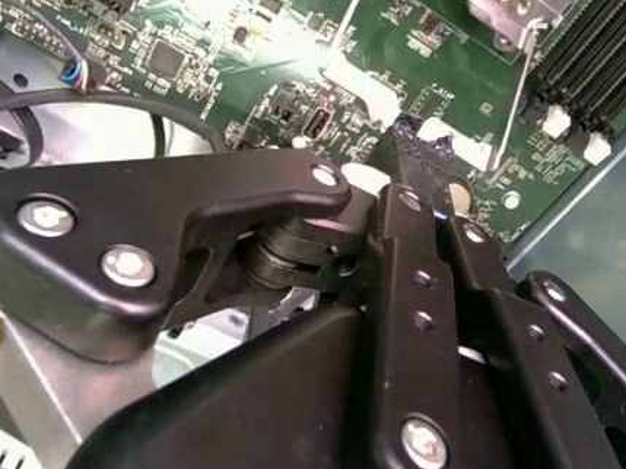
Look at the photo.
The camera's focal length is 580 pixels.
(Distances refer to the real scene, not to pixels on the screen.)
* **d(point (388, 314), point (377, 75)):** 149 millimeters
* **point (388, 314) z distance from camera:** 81 millimeters
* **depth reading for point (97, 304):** 67 millimeters
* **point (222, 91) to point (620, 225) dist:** 155 millimeters
